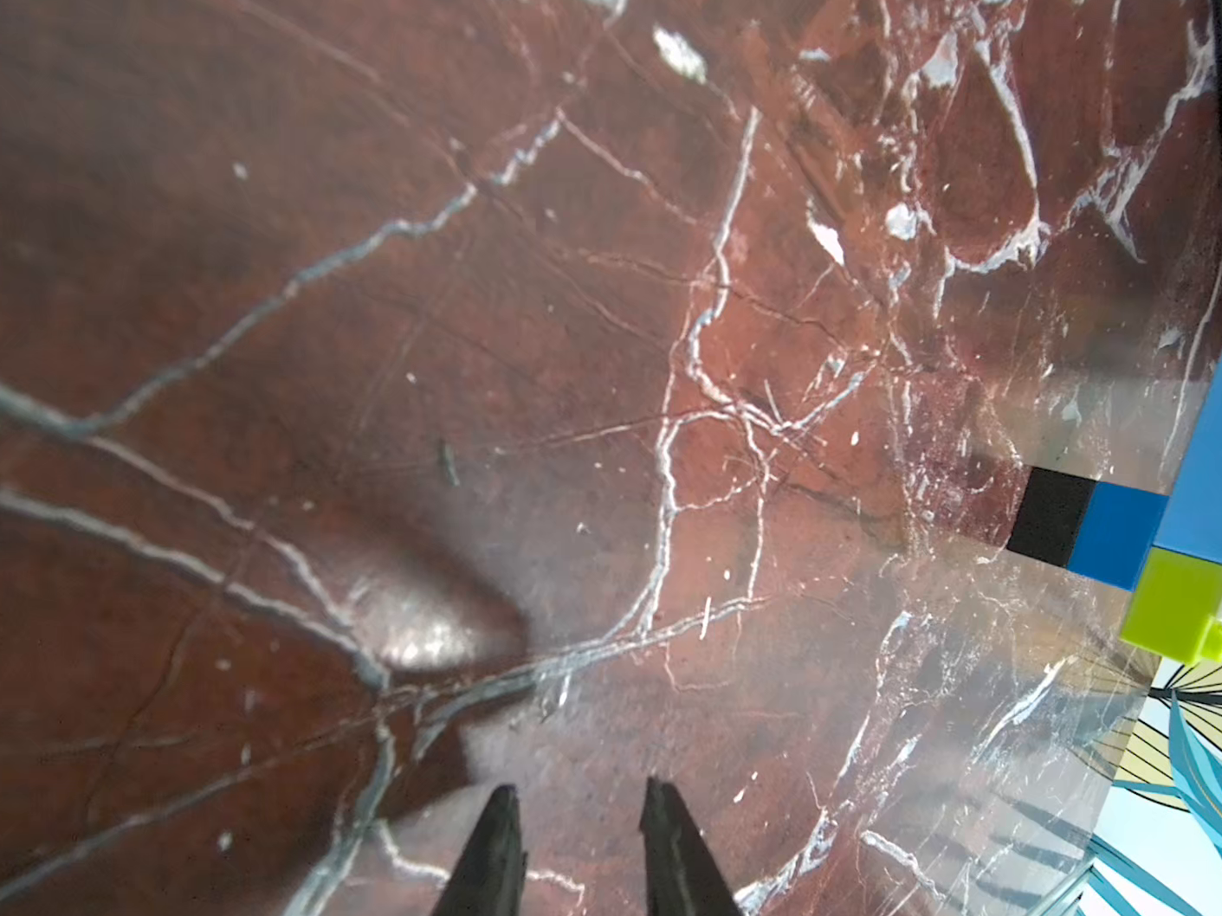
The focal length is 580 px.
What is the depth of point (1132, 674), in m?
0.459
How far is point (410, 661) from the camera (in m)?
0.089
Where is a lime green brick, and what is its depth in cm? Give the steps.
Location: (1169, 622)
Opposite edges: (1169, 657), (1202, 560)
Size in the image = sqrt((1202 - 1169)**2 + (657 - 560)**2) = 102 px
Actual size ~ 3.0 cm
Distance = focal length * actual size / size in the image = 580 * 3.0 / 102 = 17.1 cm
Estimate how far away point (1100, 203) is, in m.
0.197
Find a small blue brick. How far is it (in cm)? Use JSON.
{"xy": [1123, 511], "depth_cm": 19.9}
